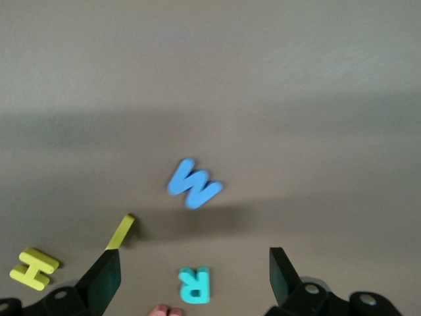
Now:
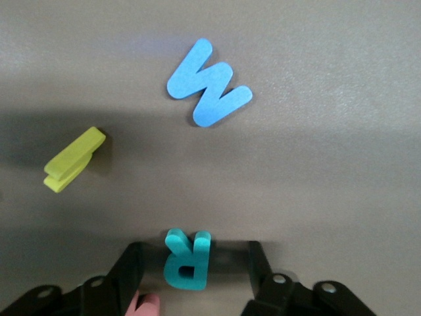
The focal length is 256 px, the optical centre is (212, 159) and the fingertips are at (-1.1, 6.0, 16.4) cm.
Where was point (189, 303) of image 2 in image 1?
[200, 310]
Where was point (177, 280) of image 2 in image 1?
[191, 299]
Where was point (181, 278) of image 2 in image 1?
[193, 297]
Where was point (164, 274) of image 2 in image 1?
[181, 296]
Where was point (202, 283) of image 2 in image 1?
[207, 298]
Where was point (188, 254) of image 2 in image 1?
[195, 282]
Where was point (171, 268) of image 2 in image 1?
[185, 292]
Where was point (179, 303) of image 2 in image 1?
[194, 312]
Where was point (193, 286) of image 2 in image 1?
[201, 301]
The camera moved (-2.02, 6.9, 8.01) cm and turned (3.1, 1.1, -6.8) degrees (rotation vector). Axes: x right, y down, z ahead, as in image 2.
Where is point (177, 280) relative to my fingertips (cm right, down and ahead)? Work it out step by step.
Match in image 1: (191, 299)
Lens distortion: small
With the camera's turn undone = (191, 299) rotated by (-3.1, -1.1, 6.8) degrees = (167, 314)
Shift in y = 314 - 280 = 34 px
Pixels from centre = 314 - 159 = 155 px
Depth = (focal length * move down - pixels from centre * move ahead) / shift = (256 * 6.9 - 155 * 8.01) / 34 = (1766.4 - 1241.55) / 34 = 524.85 / 34 = 15.4 cm
Right of the camera = (x - centre x) * depth / focal length = (177 - 212) * 15.4 / 256 = -2.1 cm
Down from the camera = (y - centre y) * depth / focal length = (280 - 159) * 15.4 / 256 = 7.3 cm
Offset = (right, down, depth) - fingertips = (-2.1, 7.3, 15.4) - (-1.1, 6.0, 16.4) = (-1.0, 1.3, -1.0) cm
Is that point where the fingertips would close? maybe
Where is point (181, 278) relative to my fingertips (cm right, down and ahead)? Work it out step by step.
Match in image 1: (193, 297)
Lens distortion: small, but there's too little parallax to triangulate reliably
Depth ≈ 14.7 cm
Right of the camera = (x - centre x) * depth / focal length = (181 - 212) * 14.7 / 256 = -1.8 cm
Down from the camera = (y - centre y) * depth / focal length = (278 - 159) * 14.7 / 256 = 6.8 cm
Offset = (right, down, depth) - fingertips = (-1.8, 6.8, 14.7) - (-1.1, 6.0, 16.4) = (-0.7, 0.8, -1.7) cm
Is that point where the fingertips would close? yes
